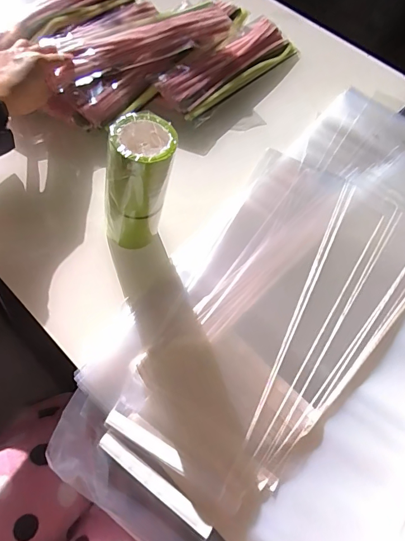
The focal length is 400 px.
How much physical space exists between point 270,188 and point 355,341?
22.4cm

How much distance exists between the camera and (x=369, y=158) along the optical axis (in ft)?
2.051

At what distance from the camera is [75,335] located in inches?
15.60

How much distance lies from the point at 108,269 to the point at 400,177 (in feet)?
1.459

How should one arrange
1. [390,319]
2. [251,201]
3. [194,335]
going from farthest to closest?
[251,201], [390,319], [194,335]

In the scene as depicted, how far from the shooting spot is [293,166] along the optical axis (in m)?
0.579

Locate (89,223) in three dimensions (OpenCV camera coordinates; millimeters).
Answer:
(-140, -58, 470)

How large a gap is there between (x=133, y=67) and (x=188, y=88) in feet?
0.285

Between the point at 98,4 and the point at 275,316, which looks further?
the point at 98,4

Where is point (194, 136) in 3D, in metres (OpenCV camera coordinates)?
(-0.015, -0.195, 0.576)

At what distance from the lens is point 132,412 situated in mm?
372

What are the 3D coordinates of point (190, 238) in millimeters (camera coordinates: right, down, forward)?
(-17, -40, 484)

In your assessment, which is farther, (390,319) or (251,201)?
(251,201)

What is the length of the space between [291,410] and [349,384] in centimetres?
6.9

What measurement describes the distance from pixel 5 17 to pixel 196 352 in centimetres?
85.2

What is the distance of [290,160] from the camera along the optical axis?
0.584 meters

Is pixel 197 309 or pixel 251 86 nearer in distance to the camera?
pixel 197 309

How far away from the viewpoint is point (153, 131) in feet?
1.208

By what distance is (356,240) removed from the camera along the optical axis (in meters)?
0.523

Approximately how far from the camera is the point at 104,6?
2.141 feet

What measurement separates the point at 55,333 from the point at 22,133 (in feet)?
1.086

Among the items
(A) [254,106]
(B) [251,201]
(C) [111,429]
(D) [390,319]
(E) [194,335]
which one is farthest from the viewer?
(A) [254,106]

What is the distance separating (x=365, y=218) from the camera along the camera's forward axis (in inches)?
21.42
